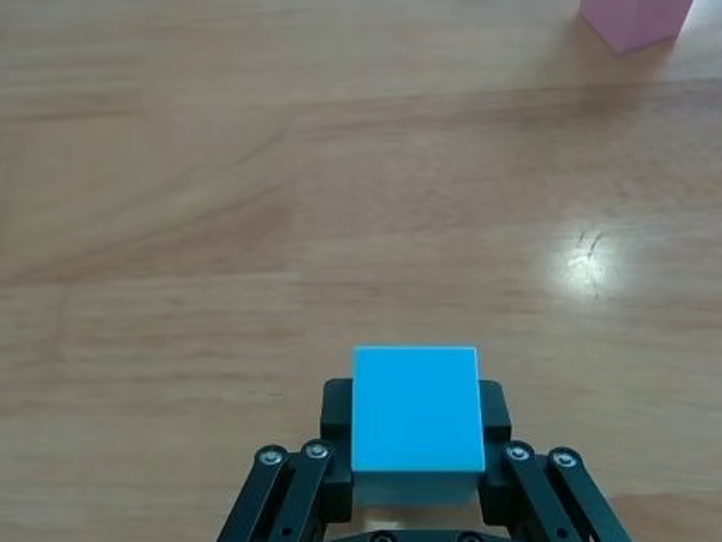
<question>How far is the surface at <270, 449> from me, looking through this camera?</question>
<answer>Maybe 0.149 meters.</answer>
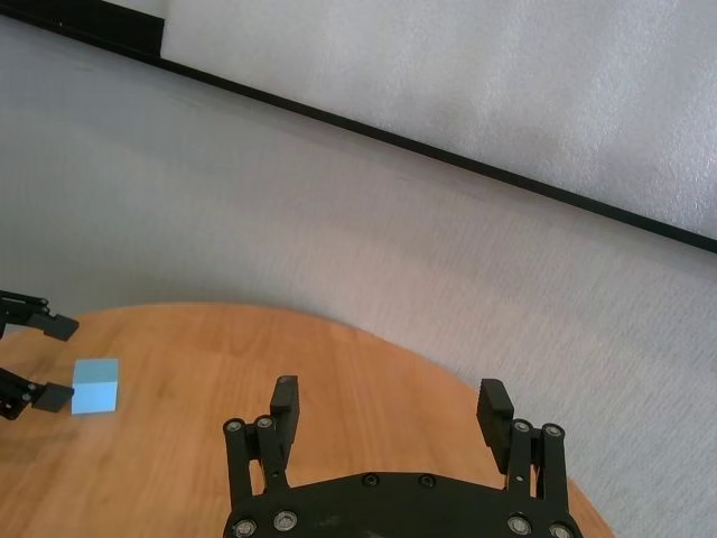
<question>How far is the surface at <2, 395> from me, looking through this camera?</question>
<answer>Maybe 0.274 meters.</answer>
